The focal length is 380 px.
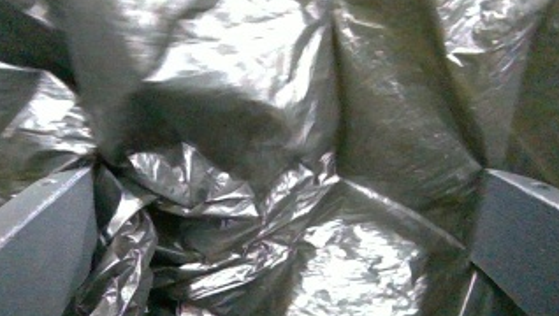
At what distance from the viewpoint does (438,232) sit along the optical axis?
10.1cm

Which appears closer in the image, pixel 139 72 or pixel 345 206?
pixel 139 72

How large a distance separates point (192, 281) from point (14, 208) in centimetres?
4.6

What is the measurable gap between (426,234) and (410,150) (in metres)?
0.023

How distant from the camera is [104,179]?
0.302ft

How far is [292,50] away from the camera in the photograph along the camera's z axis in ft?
0.294

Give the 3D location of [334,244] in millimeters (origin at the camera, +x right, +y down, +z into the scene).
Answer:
(14, 22, 100)

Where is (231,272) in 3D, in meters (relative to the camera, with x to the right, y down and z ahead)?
(-0.013, 0.030, 0.098)

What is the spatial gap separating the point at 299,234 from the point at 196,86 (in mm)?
46

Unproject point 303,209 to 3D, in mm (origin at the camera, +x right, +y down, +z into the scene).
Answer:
(6, 14, 101)

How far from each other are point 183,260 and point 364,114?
59 mm

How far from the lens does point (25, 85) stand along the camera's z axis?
9.2 centimetres

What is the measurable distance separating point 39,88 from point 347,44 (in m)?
0.078

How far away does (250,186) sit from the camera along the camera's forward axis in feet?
0.321

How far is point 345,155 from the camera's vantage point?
0.102m

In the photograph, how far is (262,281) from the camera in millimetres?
98

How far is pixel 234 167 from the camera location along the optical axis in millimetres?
97

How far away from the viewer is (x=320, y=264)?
9.9 cm

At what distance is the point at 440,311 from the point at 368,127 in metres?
0.049
